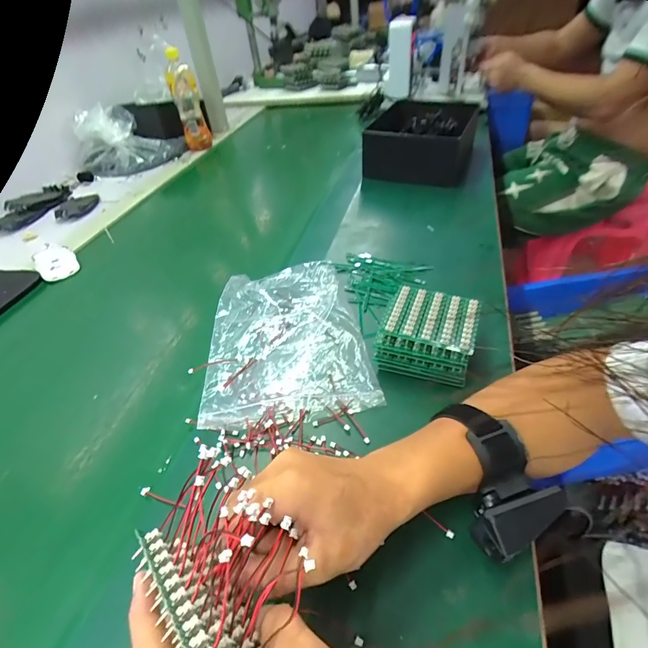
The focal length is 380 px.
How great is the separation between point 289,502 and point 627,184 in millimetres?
1341

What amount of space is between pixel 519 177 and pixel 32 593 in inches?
52.47

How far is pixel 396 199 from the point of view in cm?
72.6

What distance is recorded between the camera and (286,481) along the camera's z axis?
0.218m

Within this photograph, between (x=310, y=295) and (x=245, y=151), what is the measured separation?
1.269 metres

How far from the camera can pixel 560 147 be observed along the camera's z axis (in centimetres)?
120.1

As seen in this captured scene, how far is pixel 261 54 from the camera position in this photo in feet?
4.662

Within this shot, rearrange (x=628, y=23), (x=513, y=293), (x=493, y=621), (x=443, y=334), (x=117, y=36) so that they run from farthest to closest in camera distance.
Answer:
(x=117, y=36) > (x=628, y=23) > (x=513, y=293) > (x=443, y=334) > (x=493, y=621)

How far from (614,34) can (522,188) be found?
43.2 centimetres

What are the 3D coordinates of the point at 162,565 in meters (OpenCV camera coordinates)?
(-0.078, 0.117, 0.185)

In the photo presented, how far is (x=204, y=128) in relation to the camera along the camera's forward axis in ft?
3.274

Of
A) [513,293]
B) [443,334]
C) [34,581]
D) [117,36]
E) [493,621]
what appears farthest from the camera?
[117,36]

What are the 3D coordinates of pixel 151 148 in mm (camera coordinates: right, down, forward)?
(-440, -449, 979)

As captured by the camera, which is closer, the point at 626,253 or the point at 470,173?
the point at 470,173

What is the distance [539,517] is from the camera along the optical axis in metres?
0.261

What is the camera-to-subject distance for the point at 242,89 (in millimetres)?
1515

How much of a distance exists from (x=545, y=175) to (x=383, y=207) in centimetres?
72.9

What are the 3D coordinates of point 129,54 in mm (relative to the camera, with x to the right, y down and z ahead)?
(-585, -813, 1153)

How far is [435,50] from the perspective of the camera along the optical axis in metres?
1.202

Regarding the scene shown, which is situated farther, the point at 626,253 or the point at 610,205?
the point at 626,253

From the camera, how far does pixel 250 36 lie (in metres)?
1.395

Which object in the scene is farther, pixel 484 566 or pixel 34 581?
pixel 34 581

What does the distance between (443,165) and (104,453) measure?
0.804m
